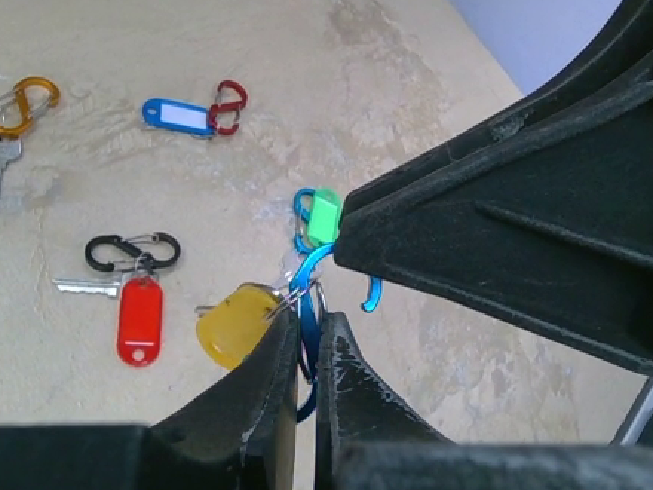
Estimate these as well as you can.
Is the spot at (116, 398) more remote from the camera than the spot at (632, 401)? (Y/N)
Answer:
N
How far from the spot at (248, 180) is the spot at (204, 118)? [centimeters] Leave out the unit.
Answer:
5.1
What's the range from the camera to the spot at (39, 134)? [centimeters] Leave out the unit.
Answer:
33.4
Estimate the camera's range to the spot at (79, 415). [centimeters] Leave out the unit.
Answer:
28.3
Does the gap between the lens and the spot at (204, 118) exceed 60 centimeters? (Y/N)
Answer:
N
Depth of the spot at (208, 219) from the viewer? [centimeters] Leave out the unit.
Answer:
36.2
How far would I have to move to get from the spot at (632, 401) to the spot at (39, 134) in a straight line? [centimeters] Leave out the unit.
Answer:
48.2
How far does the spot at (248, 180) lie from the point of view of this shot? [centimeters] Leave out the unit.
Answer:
38.8
